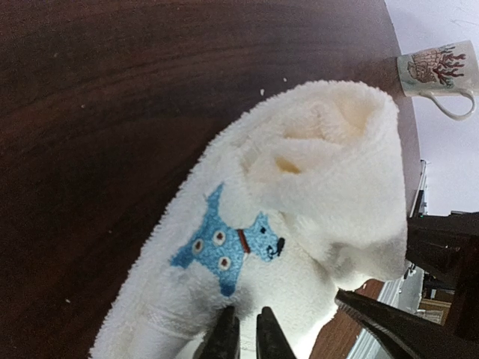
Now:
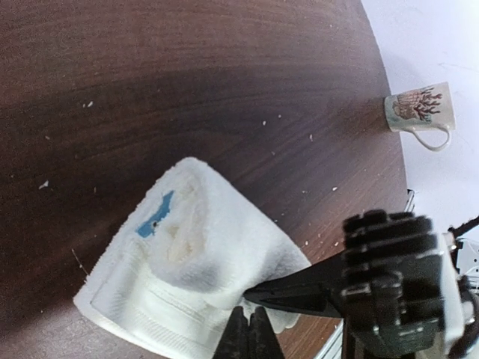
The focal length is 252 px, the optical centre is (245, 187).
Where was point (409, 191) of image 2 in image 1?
[421, 161]
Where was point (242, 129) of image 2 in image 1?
[225, 106]
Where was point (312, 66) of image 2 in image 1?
[321, 11]
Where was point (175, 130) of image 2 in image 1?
[92, 126]
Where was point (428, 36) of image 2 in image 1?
out of view
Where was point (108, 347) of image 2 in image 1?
out of view
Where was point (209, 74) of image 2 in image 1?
[158, 15]
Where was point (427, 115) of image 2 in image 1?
[449, 78]
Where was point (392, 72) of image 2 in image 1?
[400, 30]
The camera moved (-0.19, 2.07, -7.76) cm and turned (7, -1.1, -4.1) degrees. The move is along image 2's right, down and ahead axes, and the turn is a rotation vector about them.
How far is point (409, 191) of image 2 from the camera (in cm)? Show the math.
In image 1: (421, 161)
Lens distortion: too large to triangulate
Depth by eye ≈ 57.2 cm
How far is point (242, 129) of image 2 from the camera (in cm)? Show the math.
In image 1: (225, 106)
Lens distortion: small
With the camera's turn undone = (225, 106) rotated by (-7, 1.1, 4.1) degrees = (235, 138)
Parallax in y = 138 - 129 = 9 px, too small to triangulate
Depth by eye ≈ 18.2 cm
